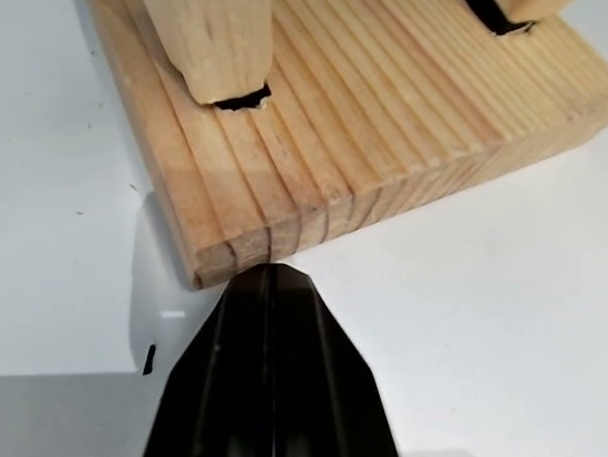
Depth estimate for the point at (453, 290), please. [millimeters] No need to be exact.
108 mm
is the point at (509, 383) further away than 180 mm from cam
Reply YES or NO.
NO
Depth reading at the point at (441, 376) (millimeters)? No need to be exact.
96 mm
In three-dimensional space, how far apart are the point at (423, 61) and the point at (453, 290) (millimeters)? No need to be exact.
76 mm
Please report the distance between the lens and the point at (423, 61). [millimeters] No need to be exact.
120 mm
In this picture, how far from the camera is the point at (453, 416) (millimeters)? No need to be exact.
92 mm
